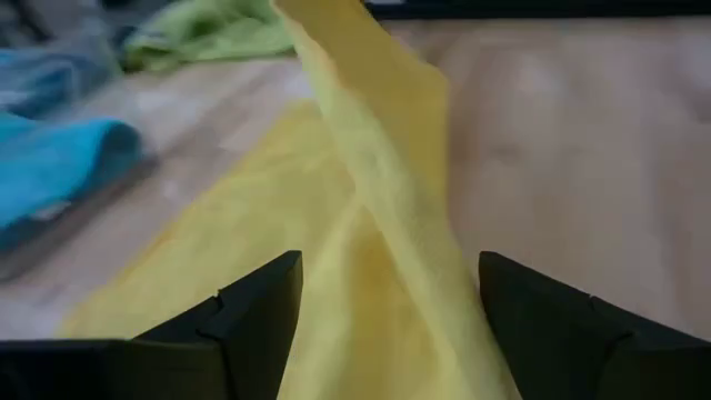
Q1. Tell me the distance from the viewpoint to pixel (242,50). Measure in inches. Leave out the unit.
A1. 18.2

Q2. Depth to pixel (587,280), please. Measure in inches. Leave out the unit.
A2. 6.7

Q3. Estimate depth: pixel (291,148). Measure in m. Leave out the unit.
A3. 0.291

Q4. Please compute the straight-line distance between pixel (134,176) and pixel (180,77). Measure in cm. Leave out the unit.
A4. 20.4

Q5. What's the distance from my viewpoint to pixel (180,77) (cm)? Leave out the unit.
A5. 44.1

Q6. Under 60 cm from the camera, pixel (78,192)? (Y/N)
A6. Y

